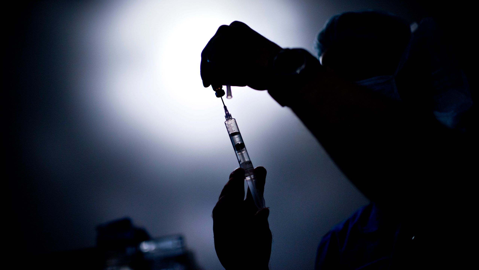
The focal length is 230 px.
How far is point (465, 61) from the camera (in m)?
0.375
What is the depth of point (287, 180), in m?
0.409
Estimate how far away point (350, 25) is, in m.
0.323
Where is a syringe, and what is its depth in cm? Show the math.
Pixel: (243, 158)
Edges: (221, 97), (261, 208)
Size in the image = sqrt((261 - 221)^2 + (208 - 97)^2) = 118 px
Physical size: about 14.0 cm
Depth = focal length * physical size / size in the image = 230 * 14.0 / 118 = 27.3 cm
